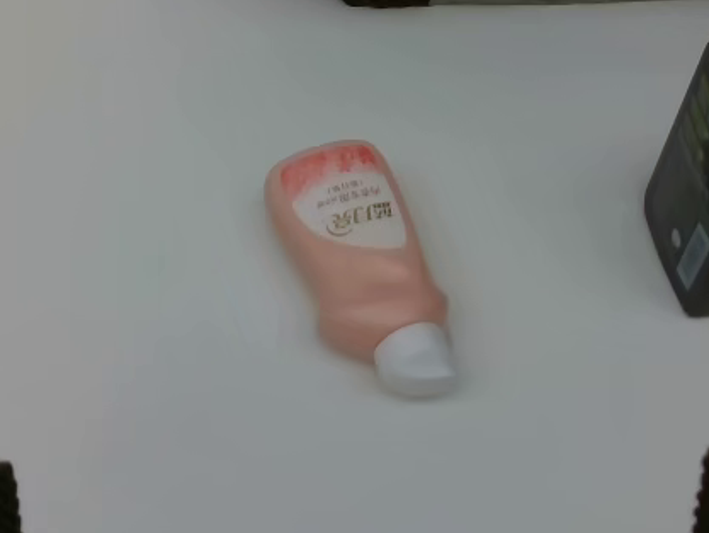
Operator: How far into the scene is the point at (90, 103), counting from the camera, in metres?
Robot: ~0.48m
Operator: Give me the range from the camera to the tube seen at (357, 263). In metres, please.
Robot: ~0.40m
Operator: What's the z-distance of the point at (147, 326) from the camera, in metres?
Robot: ~0.41m
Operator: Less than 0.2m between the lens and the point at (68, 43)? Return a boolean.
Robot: false
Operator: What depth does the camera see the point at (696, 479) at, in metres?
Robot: ~0.39m
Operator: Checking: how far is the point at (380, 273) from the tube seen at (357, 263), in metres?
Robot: ~0.01m
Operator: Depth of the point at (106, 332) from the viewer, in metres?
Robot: ~0.41m
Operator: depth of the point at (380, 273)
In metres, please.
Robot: ~0.40m
